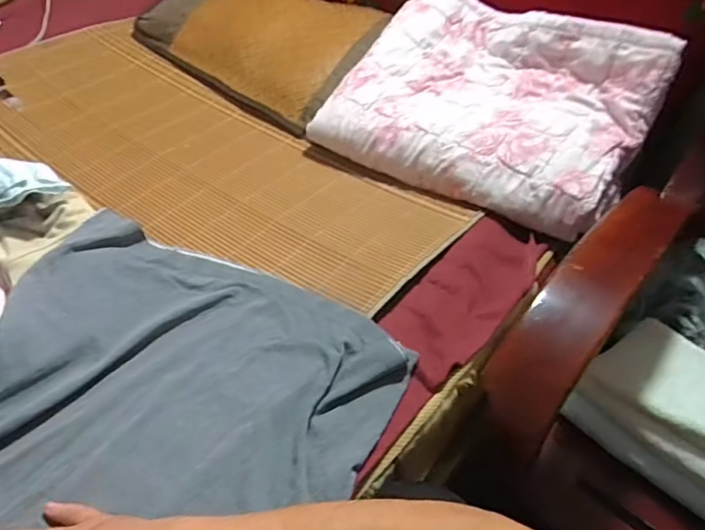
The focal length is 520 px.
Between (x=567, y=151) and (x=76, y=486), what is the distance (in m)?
0.698

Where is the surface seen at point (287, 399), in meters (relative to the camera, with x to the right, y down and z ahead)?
(-0.065, 0.135, 0.520)

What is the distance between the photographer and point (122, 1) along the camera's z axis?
1338 mm

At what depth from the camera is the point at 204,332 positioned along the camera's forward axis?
1.954 ft

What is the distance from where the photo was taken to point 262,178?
32.77 inches

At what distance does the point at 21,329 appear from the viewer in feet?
1.793

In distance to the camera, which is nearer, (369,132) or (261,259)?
(261,259)

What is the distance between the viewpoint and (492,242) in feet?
2.295

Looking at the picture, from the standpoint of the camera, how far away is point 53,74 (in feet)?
3.422

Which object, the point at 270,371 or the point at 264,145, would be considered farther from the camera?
the point at 264,145

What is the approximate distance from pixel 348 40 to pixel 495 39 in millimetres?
270

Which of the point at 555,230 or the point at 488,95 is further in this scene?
the point at 488,95

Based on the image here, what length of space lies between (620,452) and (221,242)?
0.564 meters

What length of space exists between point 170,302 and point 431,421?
337 millimetres

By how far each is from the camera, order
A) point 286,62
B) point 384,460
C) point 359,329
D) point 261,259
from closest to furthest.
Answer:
point 384,460
point 359,329
point 261,259
point 286,62

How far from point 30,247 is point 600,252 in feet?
2.276

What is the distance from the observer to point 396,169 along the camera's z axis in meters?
0.801

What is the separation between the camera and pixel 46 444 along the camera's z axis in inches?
19.41

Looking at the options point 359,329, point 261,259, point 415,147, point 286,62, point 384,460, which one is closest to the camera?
point 384,460

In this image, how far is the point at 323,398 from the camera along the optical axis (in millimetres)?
522

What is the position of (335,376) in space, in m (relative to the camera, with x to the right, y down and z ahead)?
(-0.018, 0.115, 0.536)

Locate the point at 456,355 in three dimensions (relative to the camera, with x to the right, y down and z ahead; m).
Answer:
(0.116, 0.101, 0.587)

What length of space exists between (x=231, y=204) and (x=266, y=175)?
8.6 centimetres
